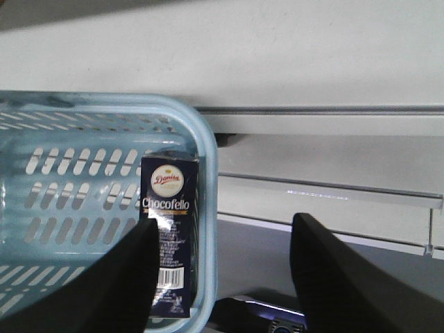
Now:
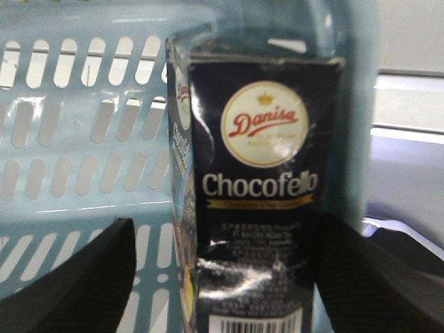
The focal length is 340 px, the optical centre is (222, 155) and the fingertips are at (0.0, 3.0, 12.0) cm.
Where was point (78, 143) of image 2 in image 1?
[95, 209]
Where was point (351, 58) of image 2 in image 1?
[205, 163]
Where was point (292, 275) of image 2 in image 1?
[176, 246]
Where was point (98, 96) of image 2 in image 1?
[113, 181]
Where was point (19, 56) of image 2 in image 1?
[72, 157]
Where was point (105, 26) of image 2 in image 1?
[123, 143]
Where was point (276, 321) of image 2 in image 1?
[169, 270]
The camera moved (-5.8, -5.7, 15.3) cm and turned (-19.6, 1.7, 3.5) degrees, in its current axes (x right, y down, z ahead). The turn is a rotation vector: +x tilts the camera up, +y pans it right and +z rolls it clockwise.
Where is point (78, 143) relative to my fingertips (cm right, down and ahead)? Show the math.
Match in image 1: (95, 209)
Lens distortion: small
With the camera's turn undone = (95, 209) rotated by (19.6, -1.7, -3.5) degrees = (83, 100)
Shift in y = 100 − 143 = -43 px
Pixels from centre = 100 − 155 = -55 px
Depth = (focal length × move down − pixels from centre × move ahead) ÷ shift = (340 × (-5.7) − (-55) × 15.3) ÷ (-43) = (-1938 − (-841.5)) ÷ (-43) = -1096.5 ÷ (-43) = 25.5 cm
Right of the camera = (x − centre x) × depth ÷ focal length = (78 − 222) × 25.5 ÷ 340 = -10.8 cm
Down from the camera = (y − centre y) × depth ÷ focal length = (143 − 155) × 25.5 ÷ 340 = -0.9 cm
Offset = (right, down, depth) − fingertips = (-10.8, -0.9, 25.5) − (0.0, 3.0, 12.0) = (-10.8, -3.9, 13.5) cm
If I closed now, would that point be between the fingertips? no
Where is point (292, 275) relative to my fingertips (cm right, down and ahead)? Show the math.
Match in image 1: (176, 246)
Lens distortion: small
With the camera's turn undone = (176, 246) rotated by (19.6, -1.7, -3.5) degrees = (169, 131)
Shift in y = 131 − 275 = -144 px
Pixels from centre = 131 − 155 = -24 px
Depth = (focal length × move down − pixels from centre × move ahead) ÷ shift = (340 × (-5.7) − (-24) × 15.3) ÷ (-144) = (-1938 − (-367.2)) ÷ (-144) = -1570.8 ÷ (-144) = 10.9 cm
Right of the camera = (x − centre x) × depth ÷ focal length = (292 − 222) × 10.9 ÷ 340 = 2.2 cm
Down from the camera = (y − centre y) × depth ÷ focal length = (275 − 155) × 10.9 ÷ 340 = 3.8 cm
Offset = (right, down, depth) − fingertips = (2.2, 3.8, 10.9) − (0.0, 3.0, 12.0) = (2.2, 0.8, -1.1) cm
If I closed now, would that point be between the fingertips? maybe
